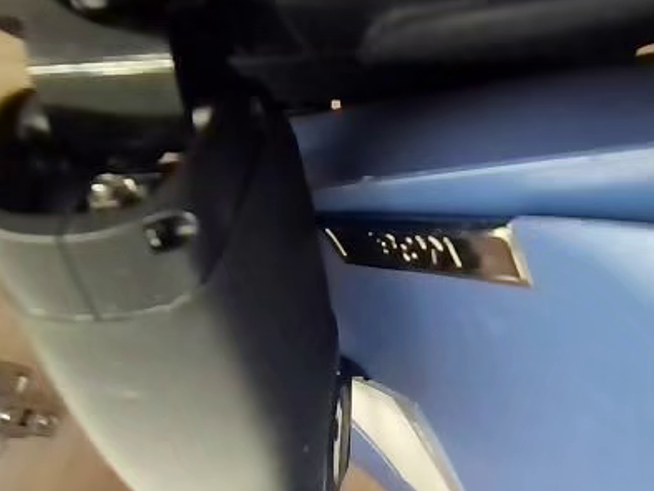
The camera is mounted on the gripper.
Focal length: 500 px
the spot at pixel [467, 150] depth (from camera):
6.4 cm
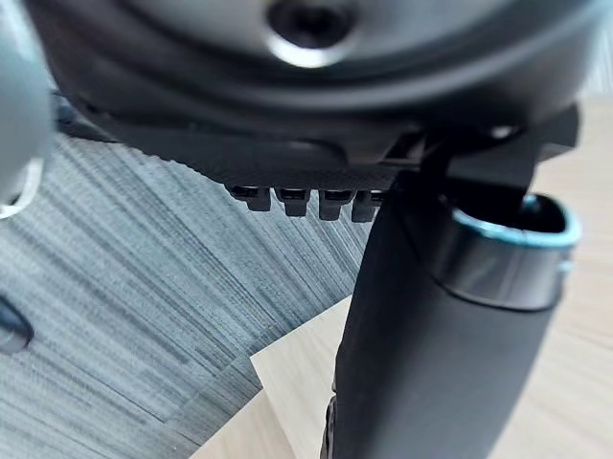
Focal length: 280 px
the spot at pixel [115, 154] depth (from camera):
48.2 cm
